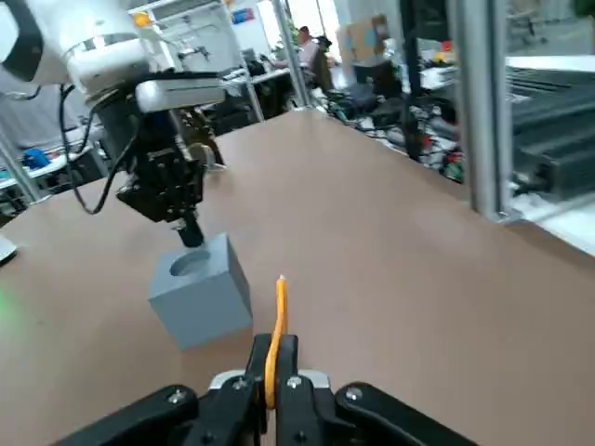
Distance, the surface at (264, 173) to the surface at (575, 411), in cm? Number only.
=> 74.4
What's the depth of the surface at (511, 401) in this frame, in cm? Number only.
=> 26.0
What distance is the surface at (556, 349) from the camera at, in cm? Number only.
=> 28.5
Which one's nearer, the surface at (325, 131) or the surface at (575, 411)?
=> surface at (575, 411)
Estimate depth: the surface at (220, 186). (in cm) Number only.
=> 89.8
